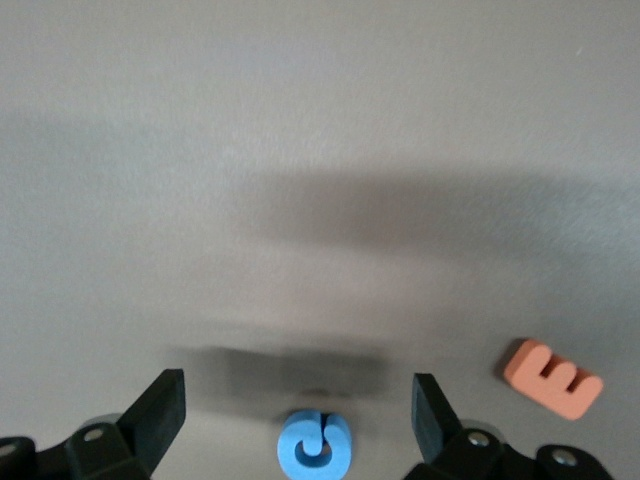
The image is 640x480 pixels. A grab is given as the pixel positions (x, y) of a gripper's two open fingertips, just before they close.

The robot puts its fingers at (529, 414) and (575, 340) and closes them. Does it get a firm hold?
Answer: Yes

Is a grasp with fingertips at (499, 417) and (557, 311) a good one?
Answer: Yes

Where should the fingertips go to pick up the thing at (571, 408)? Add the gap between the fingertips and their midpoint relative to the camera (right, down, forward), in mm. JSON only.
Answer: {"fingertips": [[517, 417], [579, 333]], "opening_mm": 43, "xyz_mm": [93, 54, 158]}

